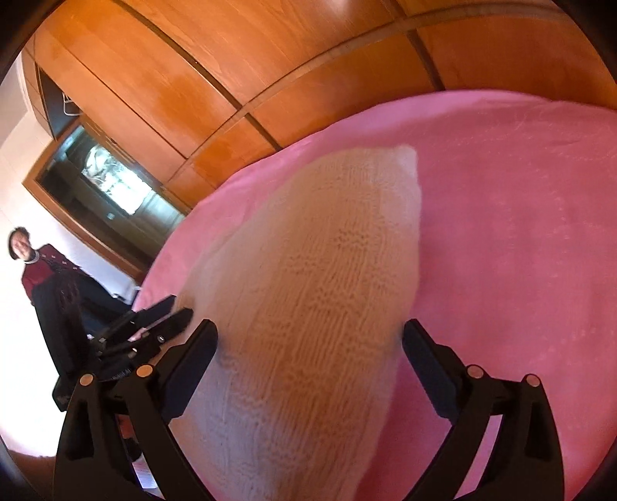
Question: What's the camera's distance to point 122,202? A rough figure will do.
Answer: I'd say 248 centimeters.

Question: Say the depth of point 311,89. A rough figure will do.
Answer: Close to 36 centimeters.

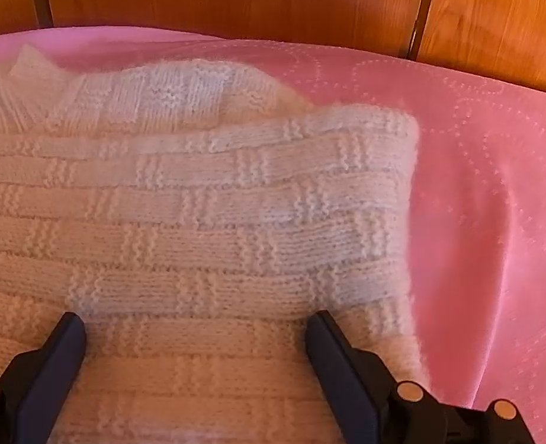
Question: What's the camera's distance to point 256,412? A rough figure will do.
Answer: I'd say 10 centimeters.

Question: Say the depth of point 391,243. A rough figure will do.
Answer: Close to 13 centimeters.

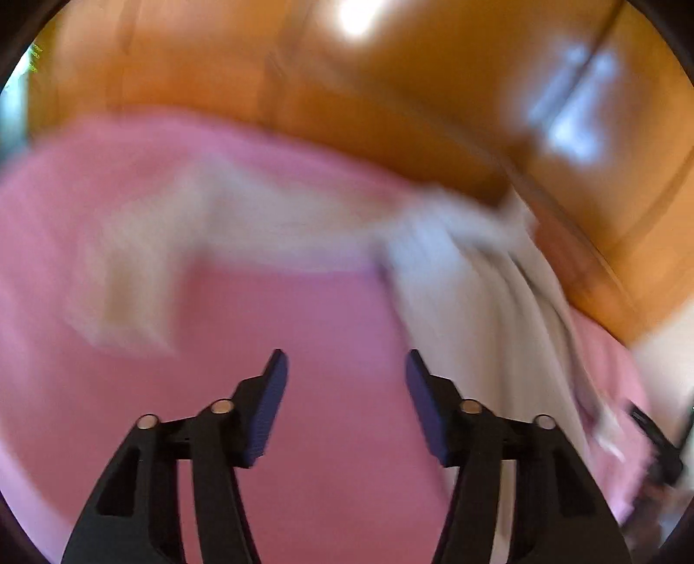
Question: What's the camera's distance to point 143,365? A rough figure will do.
Answer: I'd say 14 centimeters.

Question: Say the depth of point 328,373. A rough figure will do.
Answer: Close to 19 centimeters.

